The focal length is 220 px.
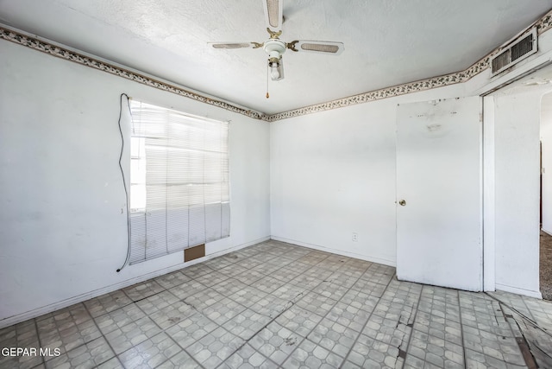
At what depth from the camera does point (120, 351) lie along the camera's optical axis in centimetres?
169

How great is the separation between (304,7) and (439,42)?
145cm

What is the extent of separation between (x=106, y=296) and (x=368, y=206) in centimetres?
361

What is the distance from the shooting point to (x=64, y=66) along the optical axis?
7.32 ft

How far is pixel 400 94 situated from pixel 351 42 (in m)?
1.50

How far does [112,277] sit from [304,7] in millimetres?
3357

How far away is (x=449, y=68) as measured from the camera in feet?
8.77

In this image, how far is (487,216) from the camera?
250 centimetres

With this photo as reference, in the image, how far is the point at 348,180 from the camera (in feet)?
12.0

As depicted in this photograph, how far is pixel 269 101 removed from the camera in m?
3.81

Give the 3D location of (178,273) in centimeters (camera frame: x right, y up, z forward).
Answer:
(-137, -124, 307)

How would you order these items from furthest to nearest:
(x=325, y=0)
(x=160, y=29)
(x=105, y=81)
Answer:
(x=105, y=81) → (x=160, y=29) → (x=325, y=0)

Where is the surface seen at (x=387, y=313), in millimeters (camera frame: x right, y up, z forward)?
(1088, -1252, 2135)

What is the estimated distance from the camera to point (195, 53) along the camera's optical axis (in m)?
2.32

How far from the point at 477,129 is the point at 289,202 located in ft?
9.74

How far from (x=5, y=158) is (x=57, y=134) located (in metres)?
0.42

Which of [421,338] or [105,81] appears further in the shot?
[105,81]

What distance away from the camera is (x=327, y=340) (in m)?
1.79

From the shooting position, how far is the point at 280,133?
4.54 m

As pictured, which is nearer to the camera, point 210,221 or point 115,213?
point 115,213

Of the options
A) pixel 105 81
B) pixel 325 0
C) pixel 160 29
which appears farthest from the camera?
pixel 105 81

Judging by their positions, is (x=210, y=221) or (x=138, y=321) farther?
(x=210, y=221)

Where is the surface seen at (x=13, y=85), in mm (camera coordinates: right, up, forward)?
(-2381, 899, 1986)
